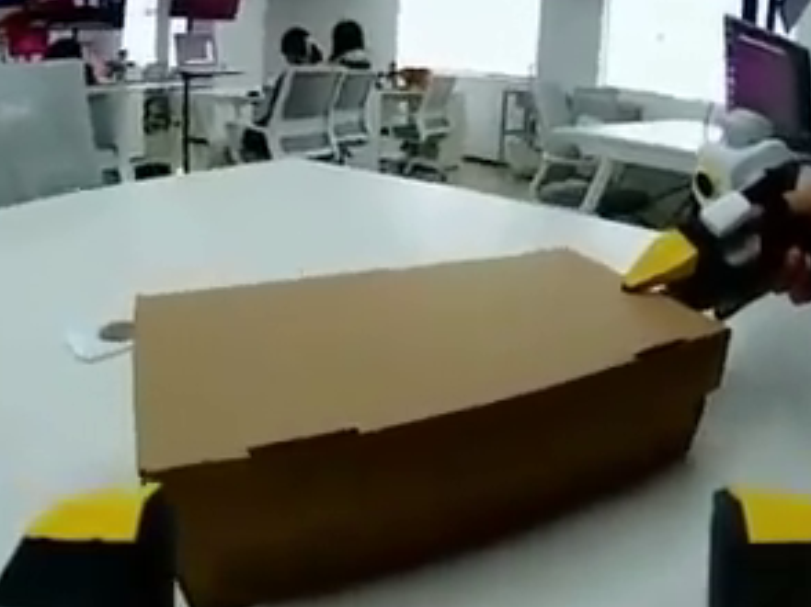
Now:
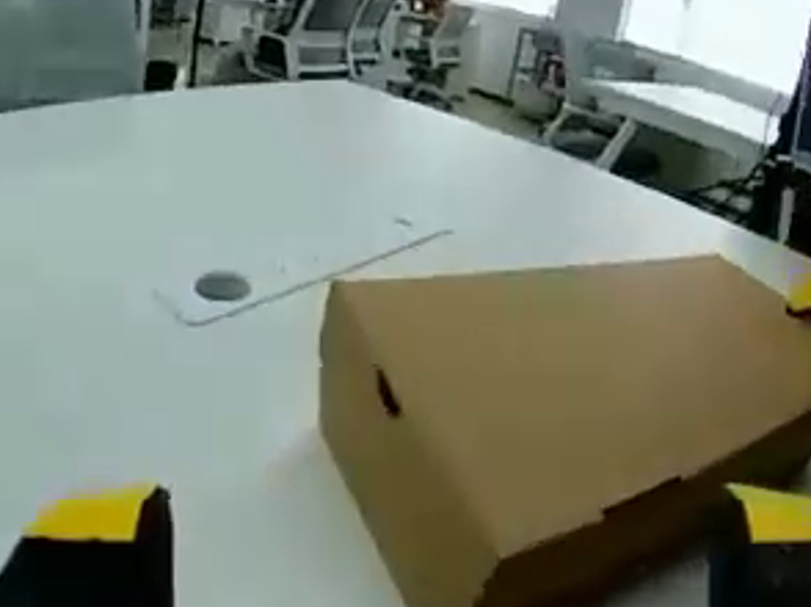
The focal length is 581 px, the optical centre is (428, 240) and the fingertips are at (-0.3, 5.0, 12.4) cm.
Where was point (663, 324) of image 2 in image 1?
[476, 310]
